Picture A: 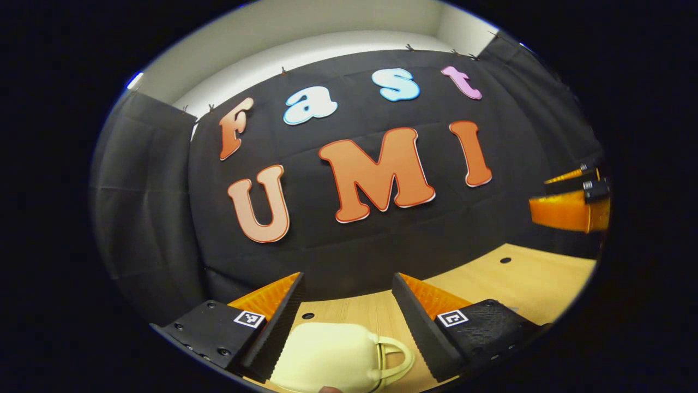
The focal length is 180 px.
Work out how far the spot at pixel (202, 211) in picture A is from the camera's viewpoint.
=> Approx. 69 centimeters.
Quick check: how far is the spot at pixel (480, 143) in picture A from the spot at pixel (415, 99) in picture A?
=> Approx. 35 centimeters.
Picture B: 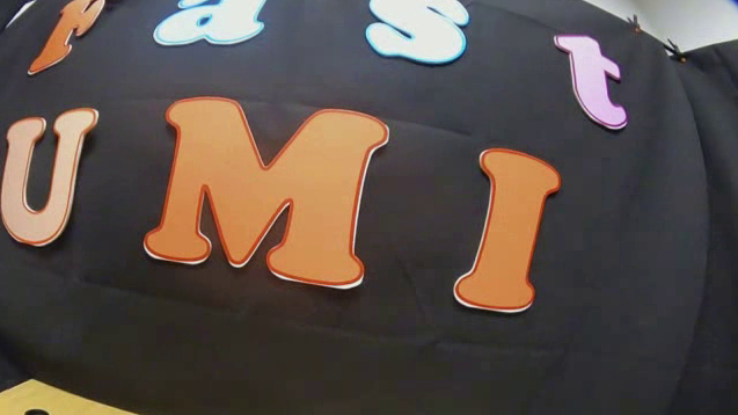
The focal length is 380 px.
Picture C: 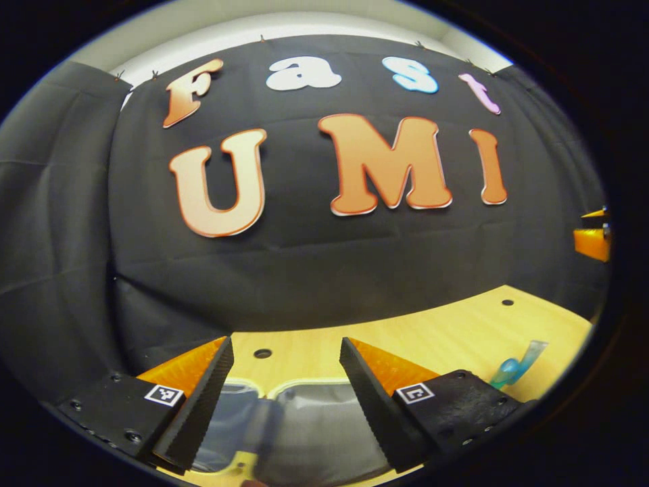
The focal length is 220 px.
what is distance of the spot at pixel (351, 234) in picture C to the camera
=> Approx. 58 centimeters.
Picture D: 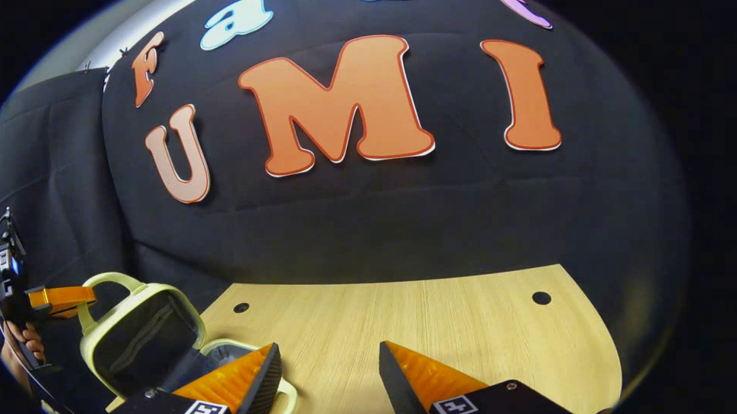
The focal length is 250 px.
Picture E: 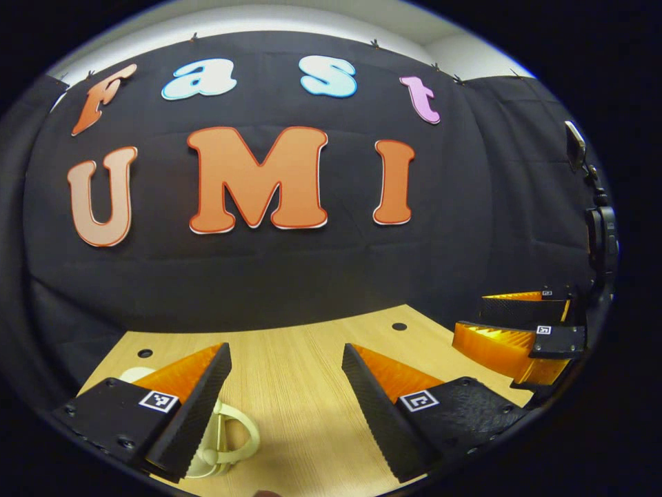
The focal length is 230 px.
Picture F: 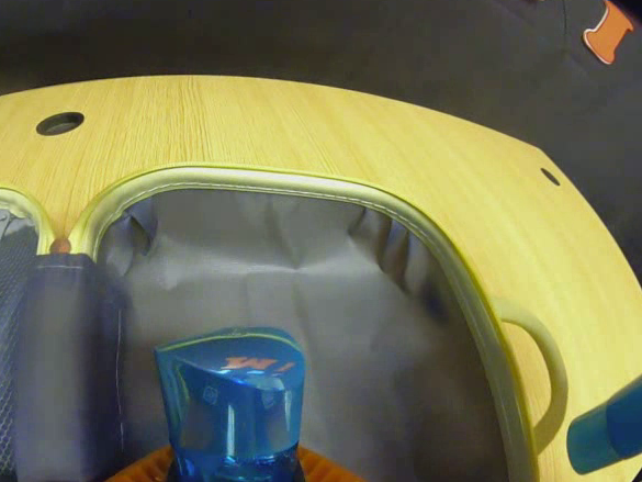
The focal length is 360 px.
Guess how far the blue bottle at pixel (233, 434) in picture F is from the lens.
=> Approx. 8 centimeters.
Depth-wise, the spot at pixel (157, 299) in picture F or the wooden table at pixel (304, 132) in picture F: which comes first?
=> The spot at pixel (157, 299) in picture F.
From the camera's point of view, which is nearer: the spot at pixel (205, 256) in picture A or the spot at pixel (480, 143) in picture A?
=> The spot at pixel (480, 143) in picture A.
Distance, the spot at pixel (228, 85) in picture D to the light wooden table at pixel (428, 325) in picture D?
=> Approx. 79 centimeters.
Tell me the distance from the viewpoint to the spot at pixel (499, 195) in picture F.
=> Approx. 58 centimeters.
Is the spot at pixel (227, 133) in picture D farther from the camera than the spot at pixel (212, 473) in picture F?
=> Yes.
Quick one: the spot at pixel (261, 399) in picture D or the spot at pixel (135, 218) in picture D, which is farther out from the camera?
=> The spot at pixel (135, 218) in picture D.
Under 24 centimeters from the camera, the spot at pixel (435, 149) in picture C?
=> No.
